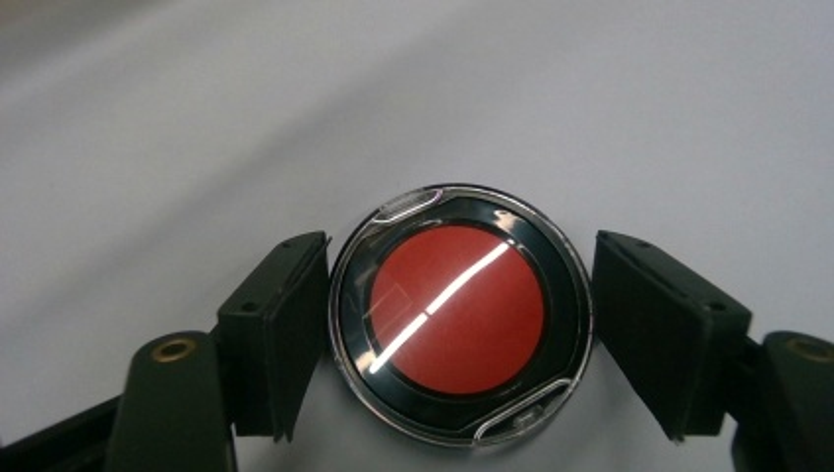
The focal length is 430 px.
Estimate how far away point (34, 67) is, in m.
0.14
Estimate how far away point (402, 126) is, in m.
0.13
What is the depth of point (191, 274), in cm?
11.3
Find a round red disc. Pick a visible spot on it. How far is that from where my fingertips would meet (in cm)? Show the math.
Where the fingertips would meet: pixel (454, 264), depth ≈ 11.4 cm
Round red disc: pixel (455, 313), depth ≈ 8.4 cm
Forward = object depth − fingertip depth = 8.4 − 11.4 = -3.0 cm
Right of the fingertips ≈ -0.2 cm
Down from the fingertips ≈ 0.8 cm
Total distance = √(forward² + right² + down²) = √((-3.0)² + (-0.2)² + 0.8²) = 3.1 cm
